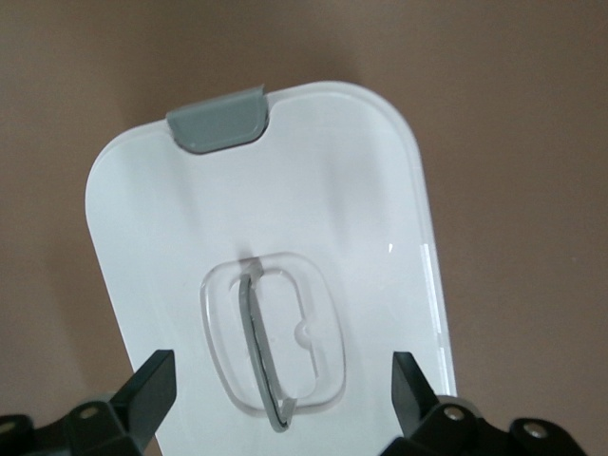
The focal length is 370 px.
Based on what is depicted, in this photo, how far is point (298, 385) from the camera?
0.880 feet

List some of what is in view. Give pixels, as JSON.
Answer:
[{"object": "recessed clear handle", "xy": [275, 347]}]

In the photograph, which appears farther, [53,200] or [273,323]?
[53,200]

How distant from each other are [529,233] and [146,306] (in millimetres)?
360

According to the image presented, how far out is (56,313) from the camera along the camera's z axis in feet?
1.484

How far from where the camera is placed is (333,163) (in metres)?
0.226

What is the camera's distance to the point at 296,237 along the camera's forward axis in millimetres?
241

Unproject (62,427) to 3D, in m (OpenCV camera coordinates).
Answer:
(-0.068, 0.054, 0.101)

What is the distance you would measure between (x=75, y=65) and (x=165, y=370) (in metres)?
0.390

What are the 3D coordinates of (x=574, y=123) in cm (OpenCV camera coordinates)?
(25.3, -10.3, 34.5)

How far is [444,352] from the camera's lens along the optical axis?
24.4 cm

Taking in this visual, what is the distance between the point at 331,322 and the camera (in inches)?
9.96

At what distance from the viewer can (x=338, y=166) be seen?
0.226 metres

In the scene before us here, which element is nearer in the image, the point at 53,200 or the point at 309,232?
the point at 309,232

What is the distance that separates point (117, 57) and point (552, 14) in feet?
1.391

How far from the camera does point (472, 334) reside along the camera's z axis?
0.395 meters

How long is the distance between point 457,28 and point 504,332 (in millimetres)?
311

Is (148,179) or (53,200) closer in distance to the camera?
(148,179)
